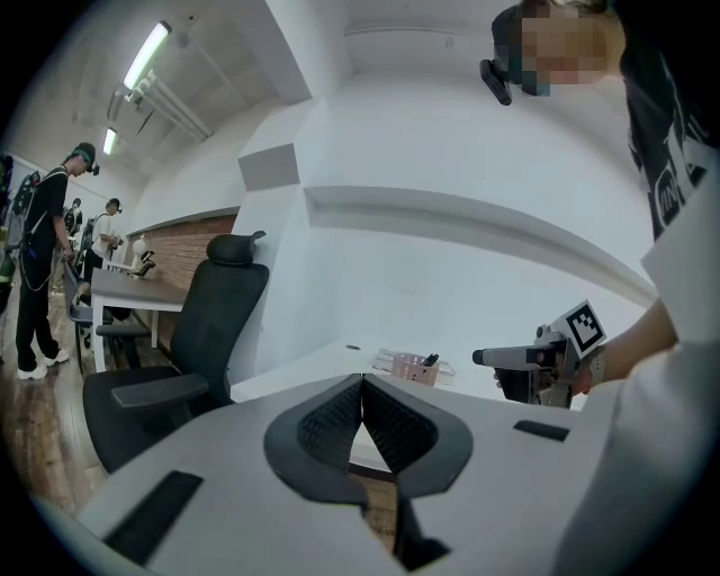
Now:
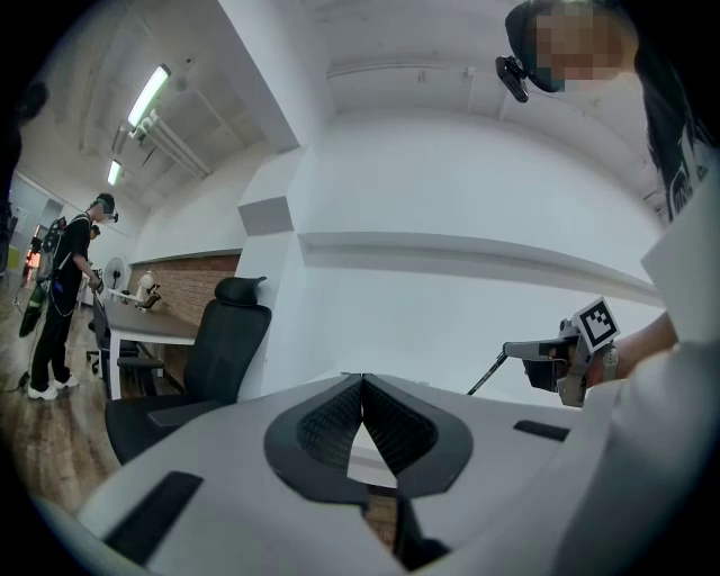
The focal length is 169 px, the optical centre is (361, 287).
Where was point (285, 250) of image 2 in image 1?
[288, 205]
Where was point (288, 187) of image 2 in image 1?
[296, 134]
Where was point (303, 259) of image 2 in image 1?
[308, 217]
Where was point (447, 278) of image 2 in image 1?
[469, 248]
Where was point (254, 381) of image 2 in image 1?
[247, 352]
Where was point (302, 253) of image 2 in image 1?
[307, 211]
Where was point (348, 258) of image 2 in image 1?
[359, 218]
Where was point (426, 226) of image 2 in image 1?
[453, 187]
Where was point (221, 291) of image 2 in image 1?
[213, 250]
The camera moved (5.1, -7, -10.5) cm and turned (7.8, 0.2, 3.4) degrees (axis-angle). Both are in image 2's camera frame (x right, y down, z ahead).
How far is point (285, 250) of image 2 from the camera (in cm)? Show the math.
Match in image 1: (288, 205)
Lens distortion: too large to triangulate
Estimated depth ≈ 90.8 cm
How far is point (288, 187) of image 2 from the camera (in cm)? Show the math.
Match in image 1: (296, 134)
Lens distortion: too large to triangulate
Estimated depth ≈ 84.1 cm
